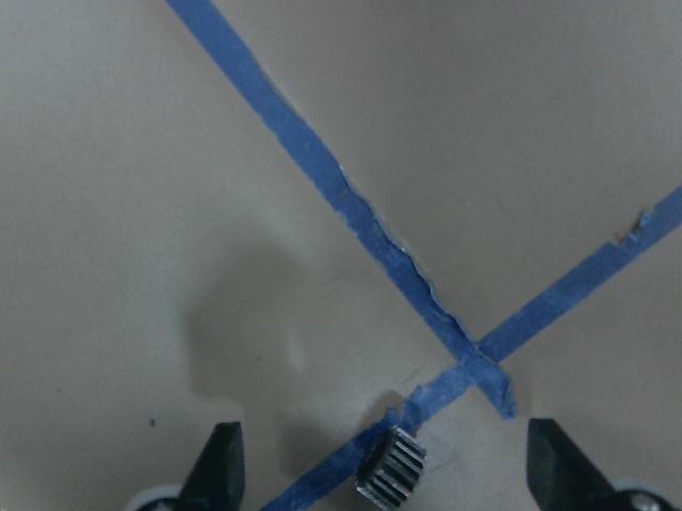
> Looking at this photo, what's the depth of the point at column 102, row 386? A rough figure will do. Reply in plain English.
Looking through the camera, the point at column 102, row 386 is about 0.16 meters away.
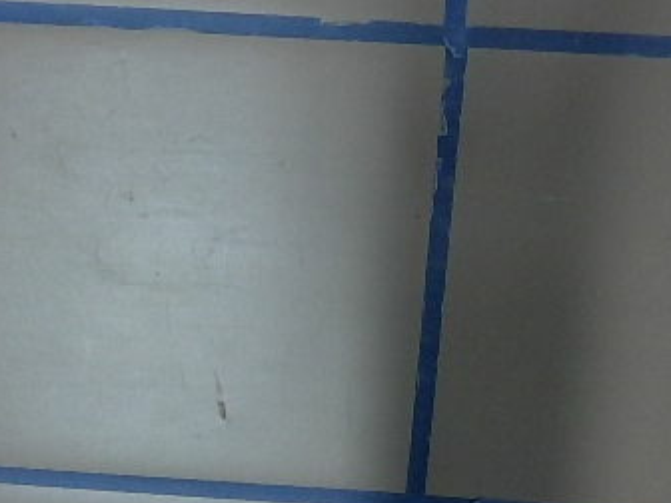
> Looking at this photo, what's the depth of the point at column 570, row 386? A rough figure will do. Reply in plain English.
Looking through the camera, the point at column 570, row 386 is about 0.47 meters away.
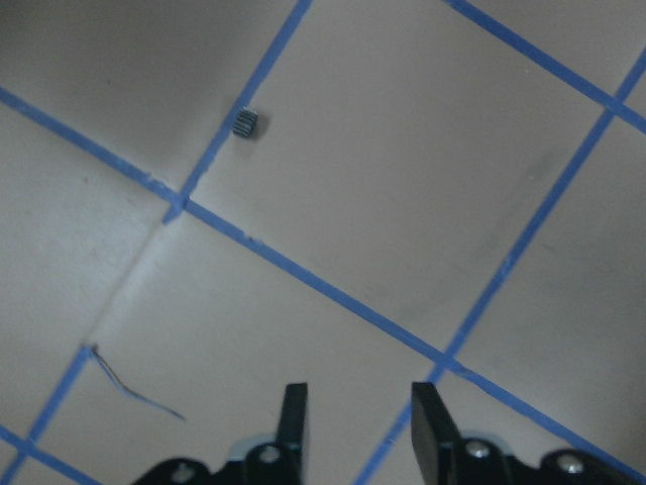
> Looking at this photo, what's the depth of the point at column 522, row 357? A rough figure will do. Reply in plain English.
Looking through the camera, the point at column 522, row 357 is about 0.38 meters away.
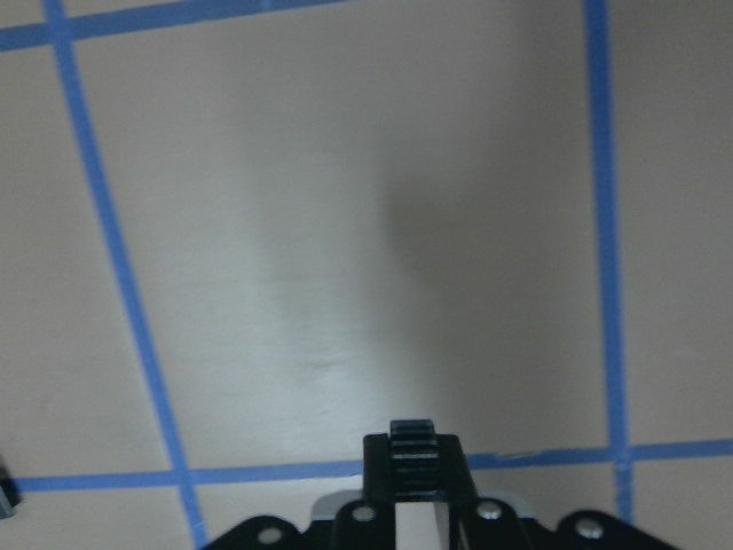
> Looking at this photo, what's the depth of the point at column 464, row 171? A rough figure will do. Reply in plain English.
Looking through the camera, the point at column 464, row 171 is about 0.25 meters away.
